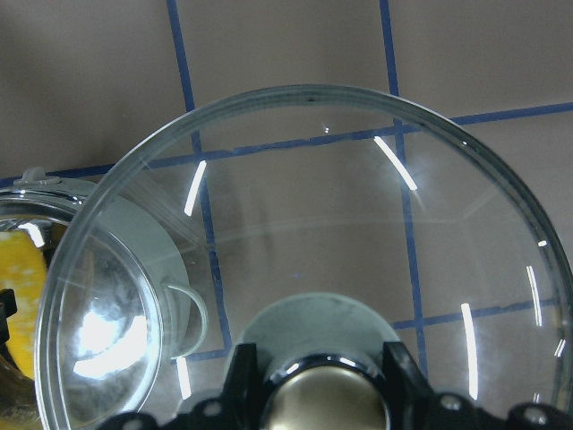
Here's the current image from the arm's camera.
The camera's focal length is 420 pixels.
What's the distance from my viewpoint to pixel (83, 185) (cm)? 40.6 cm
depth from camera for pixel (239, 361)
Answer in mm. 140 mm
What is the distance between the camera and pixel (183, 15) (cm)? 45.9 cm
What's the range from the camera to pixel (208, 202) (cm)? 46.9 cm
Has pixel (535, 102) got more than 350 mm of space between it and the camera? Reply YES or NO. YES
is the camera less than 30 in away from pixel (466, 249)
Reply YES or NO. YES
